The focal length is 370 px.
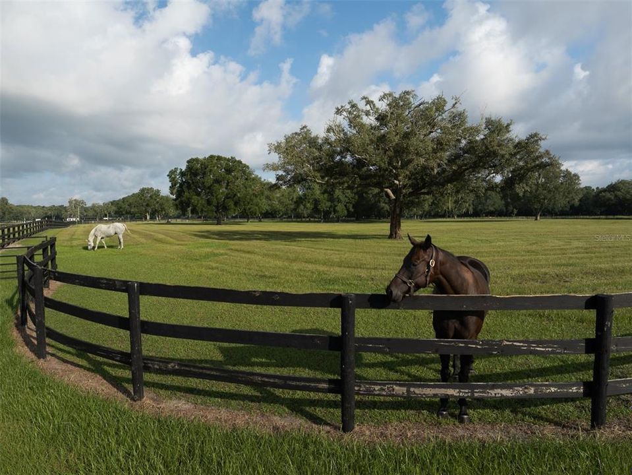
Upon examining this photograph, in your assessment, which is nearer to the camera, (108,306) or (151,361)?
(151,361)

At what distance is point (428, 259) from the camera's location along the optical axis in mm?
4754

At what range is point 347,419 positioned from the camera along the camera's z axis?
4336mm

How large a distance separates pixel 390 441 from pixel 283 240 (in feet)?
101

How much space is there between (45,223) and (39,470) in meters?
66.5

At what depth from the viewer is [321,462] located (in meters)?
3.59

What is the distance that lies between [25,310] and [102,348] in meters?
4.38

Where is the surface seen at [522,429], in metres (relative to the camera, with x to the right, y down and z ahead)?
(2.50, 2.32, 4.49)

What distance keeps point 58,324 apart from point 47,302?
323cm

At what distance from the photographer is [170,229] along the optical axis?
6150 cm

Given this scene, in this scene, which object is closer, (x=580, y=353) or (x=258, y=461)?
(x=258, y=461)

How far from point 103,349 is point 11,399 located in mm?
1186

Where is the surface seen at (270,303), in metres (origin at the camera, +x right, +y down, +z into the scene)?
(-0.55, 0.79, 4.48)

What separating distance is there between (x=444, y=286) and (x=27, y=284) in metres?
8.75

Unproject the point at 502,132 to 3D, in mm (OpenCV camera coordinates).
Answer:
(15925, -8919, 31672)

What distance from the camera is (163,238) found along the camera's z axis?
1508 inches

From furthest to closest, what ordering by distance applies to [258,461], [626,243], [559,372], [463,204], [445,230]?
[463,204], [445,230], [626,243], [559,372], [258,461]

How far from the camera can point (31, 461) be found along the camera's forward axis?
3.69 metres

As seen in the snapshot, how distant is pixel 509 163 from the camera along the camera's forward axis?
31.9 meters

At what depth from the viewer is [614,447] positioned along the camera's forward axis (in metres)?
3.80

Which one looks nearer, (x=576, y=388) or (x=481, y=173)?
(x=576, y=388)

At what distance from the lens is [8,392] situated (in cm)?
513

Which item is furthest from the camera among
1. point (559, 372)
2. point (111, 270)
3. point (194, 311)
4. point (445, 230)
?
point (445, 230)
